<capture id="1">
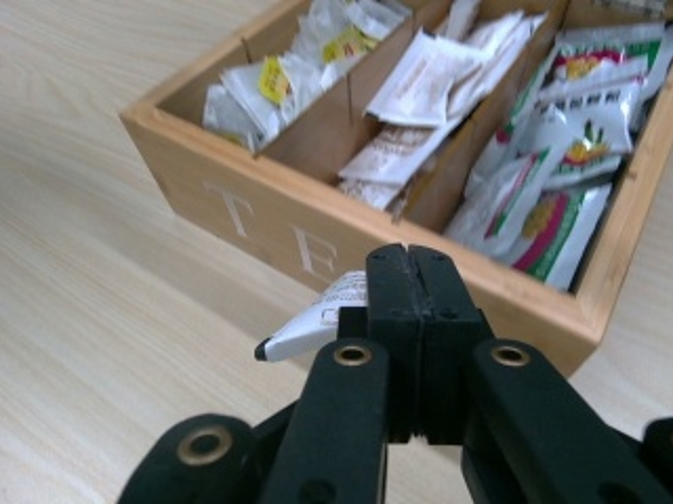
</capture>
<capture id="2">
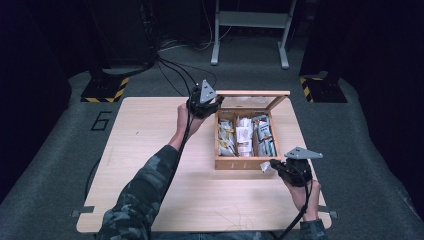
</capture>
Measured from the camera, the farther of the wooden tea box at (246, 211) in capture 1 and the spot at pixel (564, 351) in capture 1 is the wooden tea box at (246, 211) in capture 1.
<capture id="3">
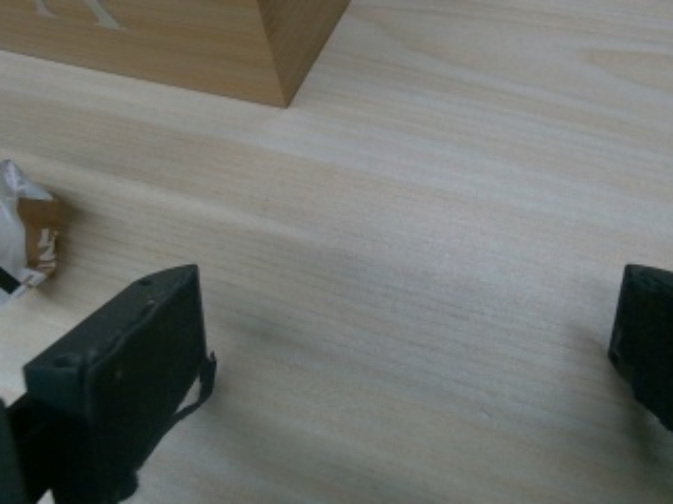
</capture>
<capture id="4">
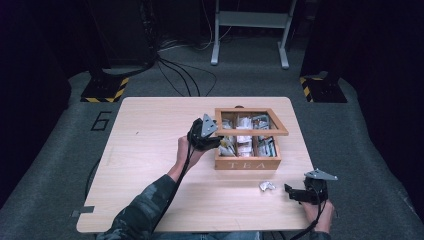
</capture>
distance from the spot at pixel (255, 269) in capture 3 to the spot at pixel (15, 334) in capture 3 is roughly 59 mm
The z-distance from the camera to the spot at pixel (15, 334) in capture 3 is 114 mm.
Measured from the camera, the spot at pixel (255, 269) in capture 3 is 115 mm away.
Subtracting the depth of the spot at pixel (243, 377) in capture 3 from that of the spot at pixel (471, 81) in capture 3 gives 38 mm.
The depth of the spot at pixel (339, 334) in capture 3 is 104 mm.
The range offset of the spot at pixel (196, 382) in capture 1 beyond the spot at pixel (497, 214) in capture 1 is 48 mm.
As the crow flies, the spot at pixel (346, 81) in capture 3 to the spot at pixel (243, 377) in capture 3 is 96 mm.
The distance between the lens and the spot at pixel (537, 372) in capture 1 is 65 mm.
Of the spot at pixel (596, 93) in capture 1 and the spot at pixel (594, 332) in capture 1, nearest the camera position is the spot at pixel (594, 332) in capture 1.
